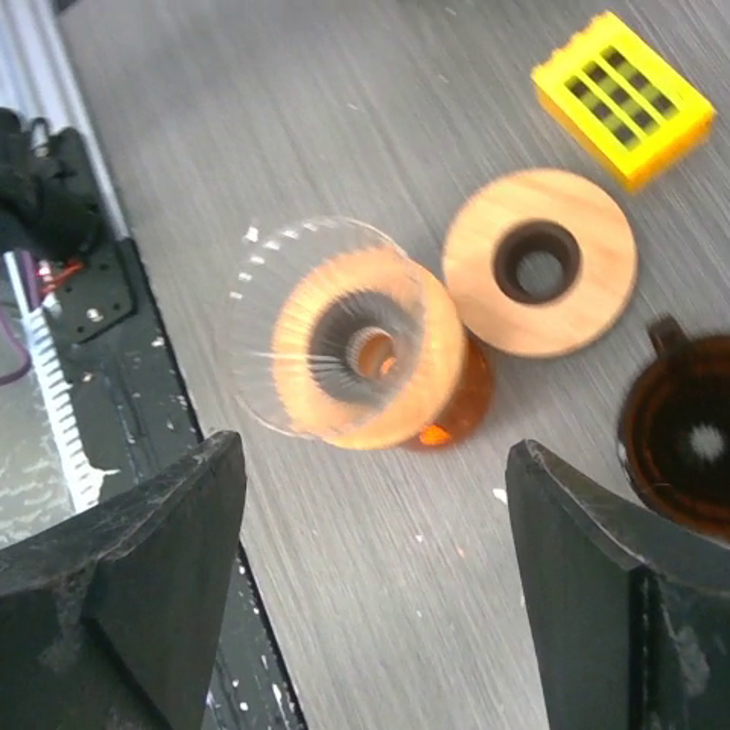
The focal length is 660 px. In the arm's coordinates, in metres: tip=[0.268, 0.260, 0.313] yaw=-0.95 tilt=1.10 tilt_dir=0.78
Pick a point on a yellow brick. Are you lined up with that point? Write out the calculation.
Yellow brick: at (644, 117)
Where the gripper would land if lowered straight down: (516, 487)
Gap right in the picture ≈ 0.093 m
Gap up in the picture ≈ 0.225 m
Picture right, in the arm's axes = (cos(yaw), sin(yaw)) = (cos(-0.95), sin(-0.95)) = (0.582, -0.813)
Picture up, in the arm's axes = (-sin(yaw), cos(yaw)) = (0.813, 0.582)
Move = gap right · picture right + gap up · picture up = 0.093 · (0.582, -0.813) + 0.225 · (0.813, 0.582) = (0.237, 0.055) m
Target = tip + move = (0.268, 0.260) + (0.237, 0.055) = (0.505, 0.315) m
Distance to move = √(0.237² + 0.055²) = 0.243 m
Lined up (within 0.02 m)? 0.243 ≥ 0.02, so no
